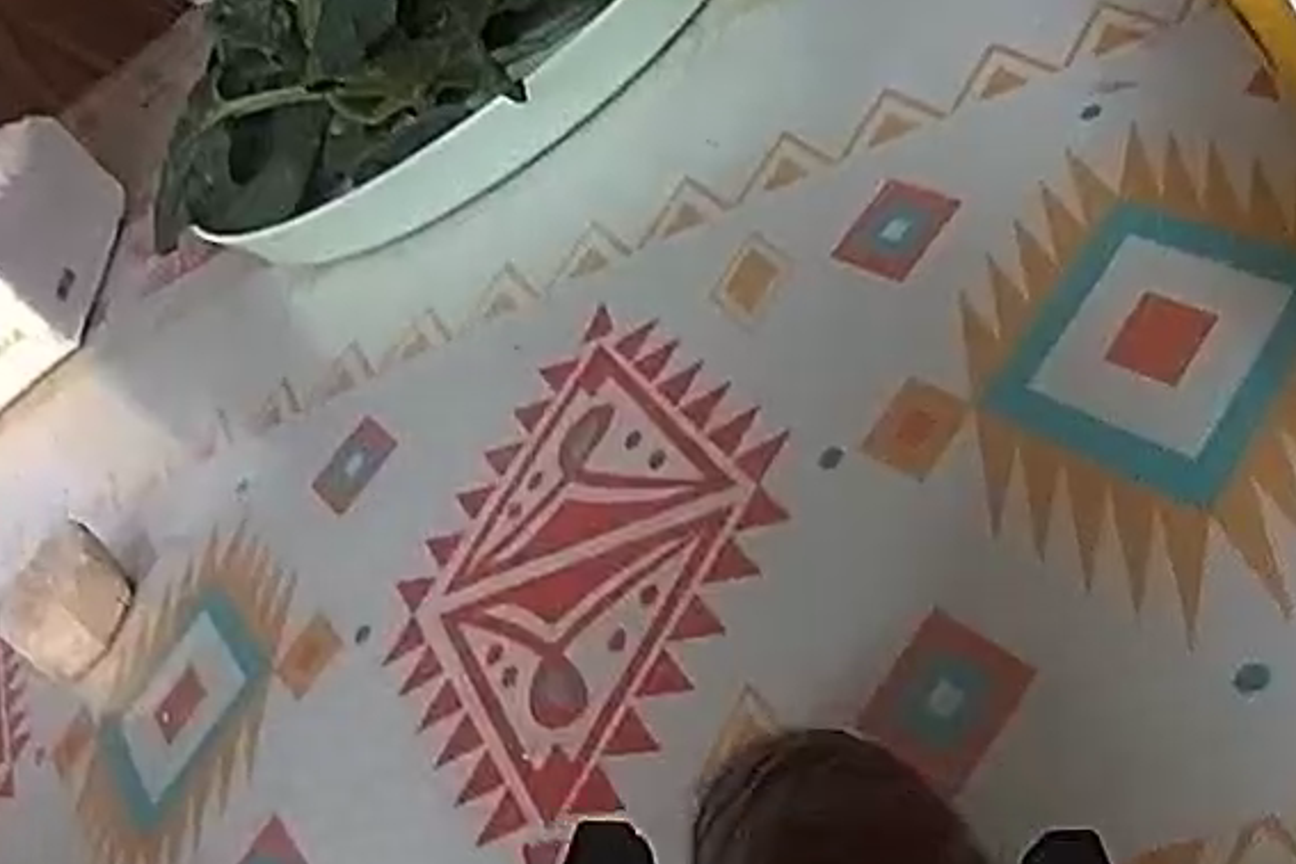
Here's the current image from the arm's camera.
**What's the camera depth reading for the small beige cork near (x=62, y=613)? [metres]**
0.258 meters

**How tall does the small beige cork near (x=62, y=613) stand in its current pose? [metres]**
0.018 meters

